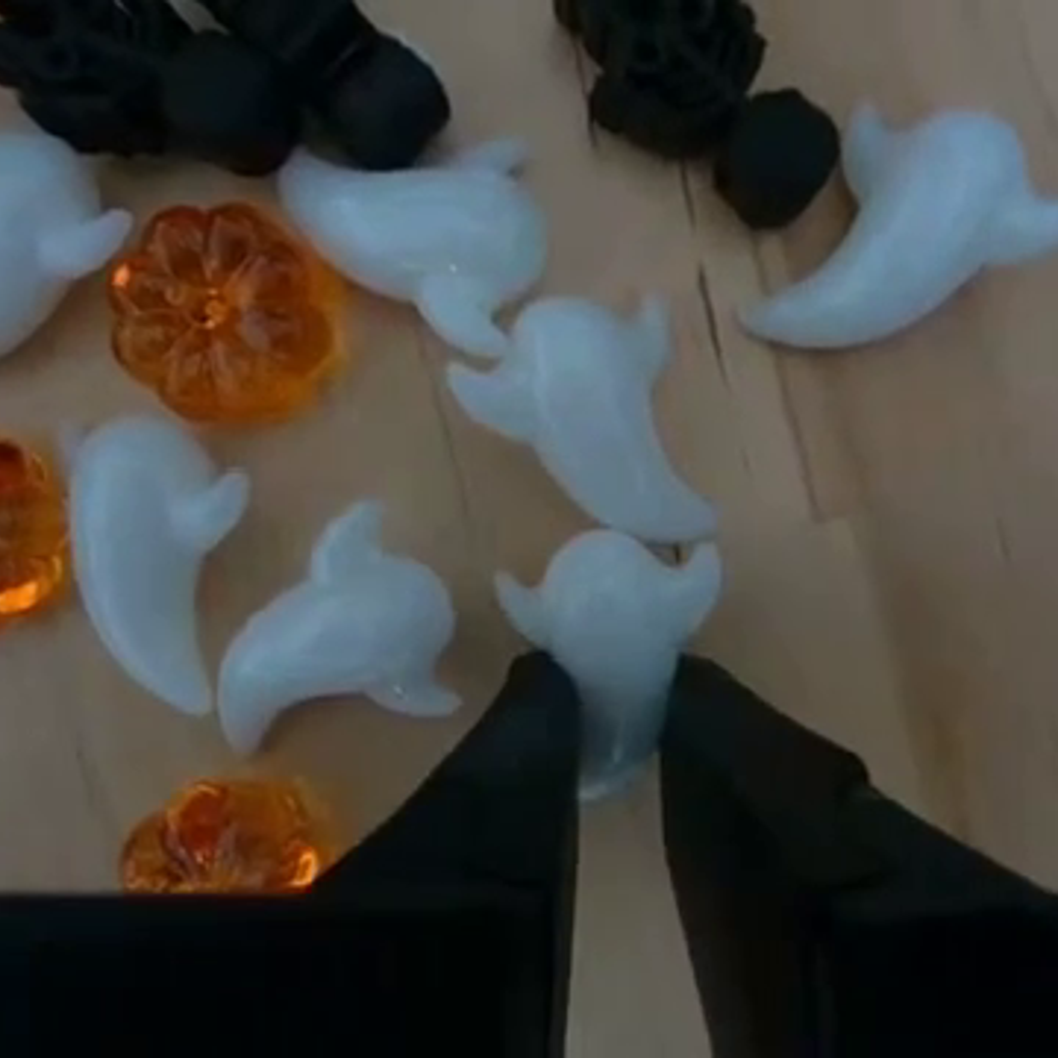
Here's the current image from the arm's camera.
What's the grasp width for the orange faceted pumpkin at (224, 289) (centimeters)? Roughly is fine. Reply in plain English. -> I'd put it at 2 centimetres.
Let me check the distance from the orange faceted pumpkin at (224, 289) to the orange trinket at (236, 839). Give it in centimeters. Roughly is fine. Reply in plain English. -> ~6 centimetres
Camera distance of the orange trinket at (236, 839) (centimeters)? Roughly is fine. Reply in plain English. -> About 11 centimetres.
